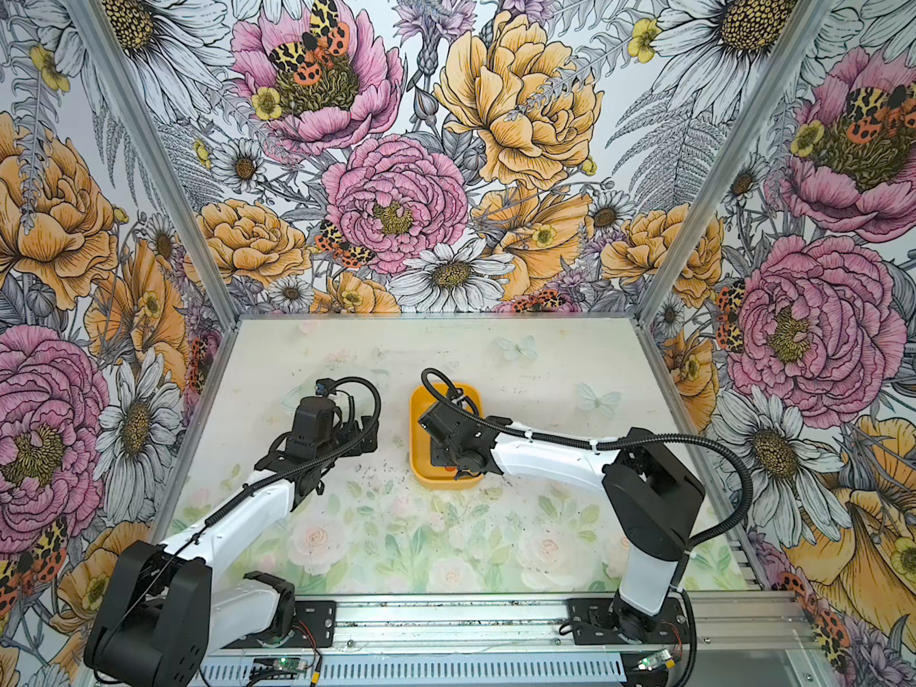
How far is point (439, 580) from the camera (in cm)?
80.7
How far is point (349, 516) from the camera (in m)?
0.882
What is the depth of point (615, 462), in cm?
50.5
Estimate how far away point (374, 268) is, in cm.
115.4
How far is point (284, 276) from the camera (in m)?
1.181
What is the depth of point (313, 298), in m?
1.240
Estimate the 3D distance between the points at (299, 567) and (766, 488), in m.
0.915
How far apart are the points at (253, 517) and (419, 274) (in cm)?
78.6
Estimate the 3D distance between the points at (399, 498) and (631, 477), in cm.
53.1
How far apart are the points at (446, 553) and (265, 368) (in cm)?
64.2
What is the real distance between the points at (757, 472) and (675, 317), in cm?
43.0
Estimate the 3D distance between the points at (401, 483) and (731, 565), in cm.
65.1
